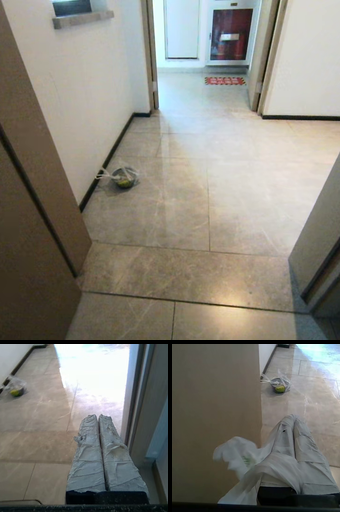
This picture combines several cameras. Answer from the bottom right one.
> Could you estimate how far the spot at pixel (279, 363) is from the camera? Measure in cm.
180.9 centimetres
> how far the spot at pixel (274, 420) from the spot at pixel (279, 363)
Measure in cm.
100.6 centimetres
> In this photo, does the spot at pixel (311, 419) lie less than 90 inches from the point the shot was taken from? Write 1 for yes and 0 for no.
1
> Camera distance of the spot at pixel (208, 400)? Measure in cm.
28.5 centimetres
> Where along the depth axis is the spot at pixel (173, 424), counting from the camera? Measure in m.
0.211 metres
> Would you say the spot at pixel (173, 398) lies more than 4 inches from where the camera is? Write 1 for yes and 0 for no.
1
